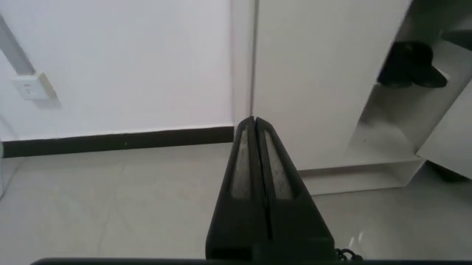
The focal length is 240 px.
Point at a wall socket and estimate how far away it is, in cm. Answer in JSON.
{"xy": [31, 87], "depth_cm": 53.2}
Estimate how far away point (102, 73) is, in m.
0.553
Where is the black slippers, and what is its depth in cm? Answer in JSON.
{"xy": [409, 65], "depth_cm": 45.7}
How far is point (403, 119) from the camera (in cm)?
56.4
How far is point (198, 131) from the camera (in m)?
0.679
